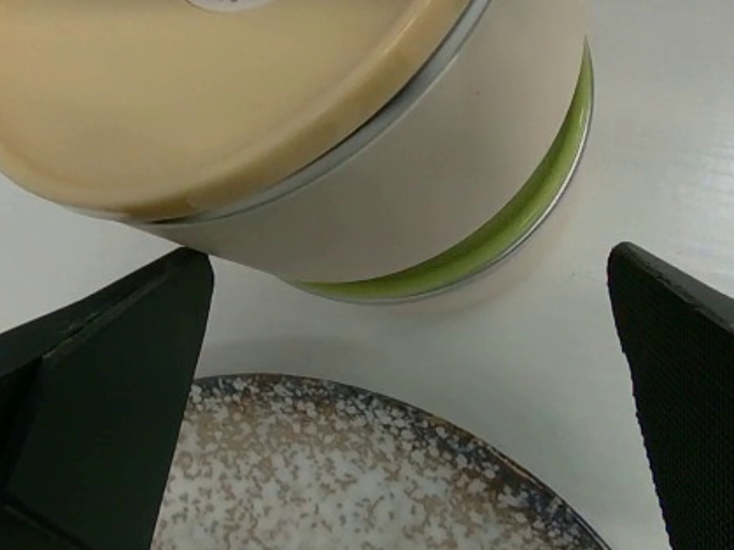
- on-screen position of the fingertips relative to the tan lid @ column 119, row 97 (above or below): below
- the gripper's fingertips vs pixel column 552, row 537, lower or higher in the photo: higher
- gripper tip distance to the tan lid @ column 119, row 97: 2.6 inches
